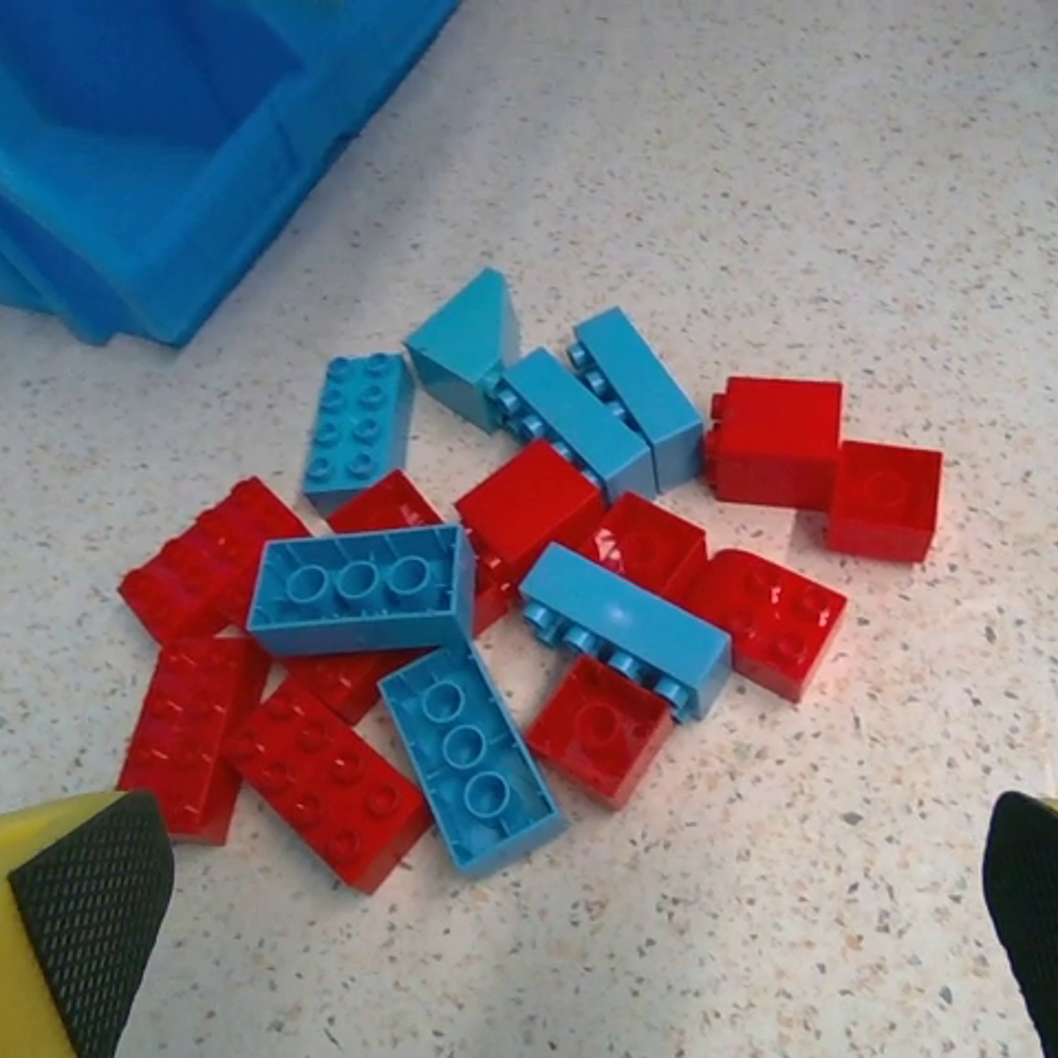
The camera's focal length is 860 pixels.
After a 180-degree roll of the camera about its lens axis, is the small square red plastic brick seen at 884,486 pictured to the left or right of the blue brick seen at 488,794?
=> Left
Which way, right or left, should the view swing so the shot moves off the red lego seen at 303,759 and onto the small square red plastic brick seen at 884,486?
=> Right
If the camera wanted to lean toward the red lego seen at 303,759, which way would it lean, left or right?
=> Left
